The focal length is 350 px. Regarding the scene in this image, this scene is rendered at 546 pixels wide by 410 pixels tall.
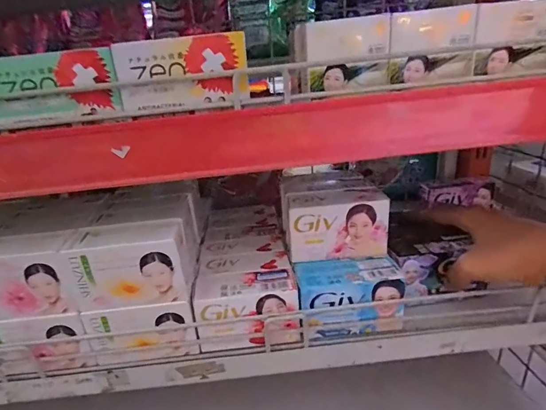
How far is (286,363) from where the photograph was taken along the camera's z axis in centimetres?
33.0

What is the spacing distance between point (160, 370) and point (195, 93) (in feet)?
0.80

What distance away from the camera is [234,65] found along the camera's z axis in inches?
9.32

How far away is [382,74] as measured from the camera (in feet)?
0.89

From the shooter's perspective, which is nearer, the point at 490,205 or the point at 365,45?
the point at 365,45

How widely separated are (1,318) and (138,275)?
0.12 meters

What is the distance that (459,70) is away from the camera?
0.28 meters

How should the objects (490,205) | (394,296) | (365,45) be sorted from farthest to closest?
(490,205), (394,296), (365,45)

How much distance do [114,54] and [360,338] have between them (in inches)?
12.19

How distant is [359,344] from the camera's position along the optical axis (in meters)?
0.34

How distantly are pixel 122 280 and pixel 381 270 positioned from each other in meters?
0.22

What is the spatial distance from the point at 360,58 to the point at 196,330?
25.8 centimetres

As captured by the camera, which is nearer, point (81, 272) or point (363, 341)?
point (81, 272)

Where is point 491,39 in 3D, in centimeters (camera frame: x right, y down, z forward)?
(15.7, -12.0, 27.1)

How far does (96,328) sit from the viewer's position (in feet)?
0.96

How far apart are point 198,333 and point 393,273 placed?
0.595 feet

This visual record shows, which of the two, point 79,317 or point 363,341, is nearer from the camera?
point 79,317

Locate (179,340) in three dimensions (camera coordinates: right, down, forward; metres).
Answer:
(-0.084, 0.121, 0.310)

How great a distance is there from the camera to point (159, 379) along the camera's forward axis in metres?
0.32

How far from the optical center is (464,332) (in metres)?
0.34

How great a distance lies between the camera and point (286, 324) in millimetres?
320

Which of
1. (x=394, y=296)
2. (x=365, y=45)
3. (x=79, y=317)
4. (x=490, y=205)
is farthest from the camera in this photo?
(x=490, y=205)

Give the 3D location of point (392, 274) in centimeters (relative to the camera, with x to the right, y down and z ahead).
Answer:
(10.4, 6.1, 32.2)
